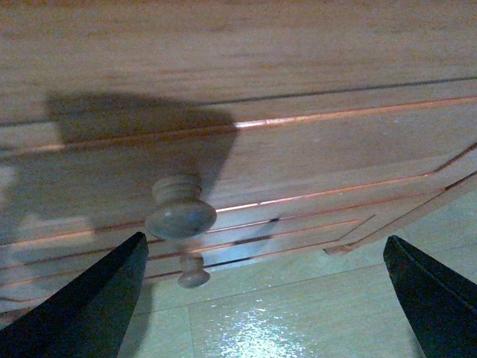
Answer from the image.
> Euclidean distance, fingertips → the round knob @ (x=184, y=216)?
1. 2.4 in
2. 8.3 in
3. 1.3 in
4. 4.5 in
3
